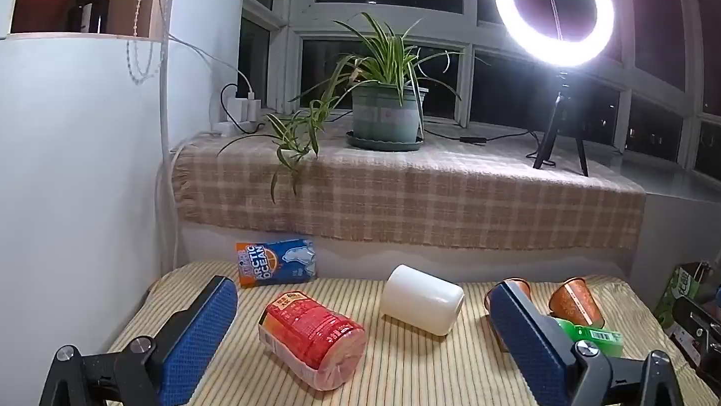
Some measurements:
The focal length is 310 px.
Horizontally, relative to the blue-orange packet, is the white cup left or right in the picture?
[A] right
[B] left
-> A
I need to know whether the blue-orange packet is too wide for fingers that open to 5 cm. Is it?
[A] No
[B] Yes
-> B
